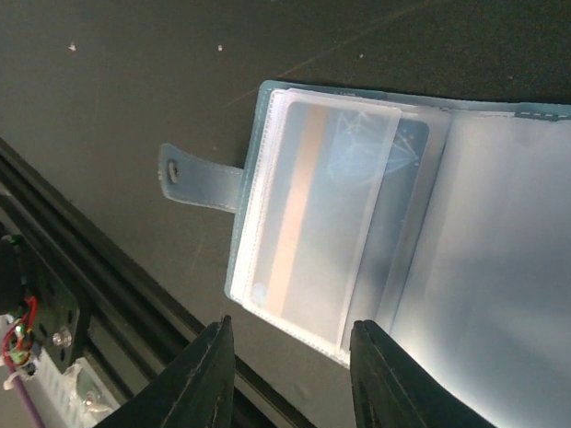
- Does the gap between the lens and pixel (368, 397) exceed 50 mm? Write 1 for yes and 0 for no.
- 1
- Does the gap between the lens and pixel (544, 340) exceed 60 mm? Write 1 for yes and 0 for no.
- 1
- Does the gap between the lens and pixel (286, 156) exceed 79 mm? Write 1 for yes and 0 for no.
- 1
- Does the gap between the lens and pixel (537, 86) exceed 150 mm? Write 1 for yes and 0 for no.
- 0
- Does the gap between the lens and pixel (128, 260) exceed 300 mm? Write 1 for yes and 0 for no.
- 0
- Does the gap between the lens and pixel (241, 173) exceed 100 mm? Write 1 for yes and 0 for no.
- 1
